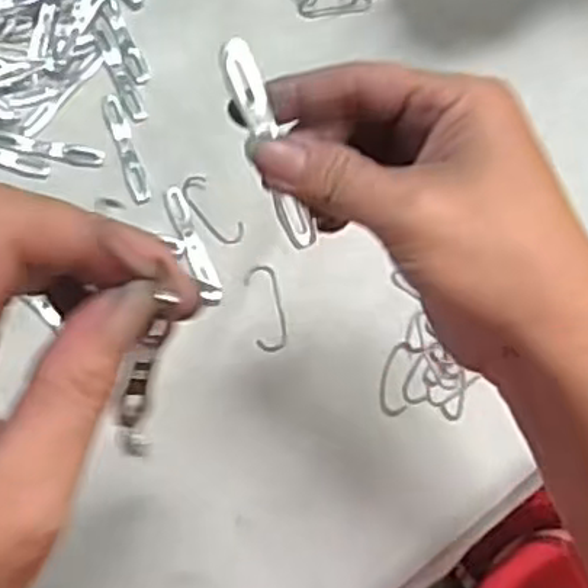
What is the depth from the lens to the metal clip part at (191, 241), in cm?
45.4
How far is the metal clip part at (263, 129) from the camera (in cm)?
28.1
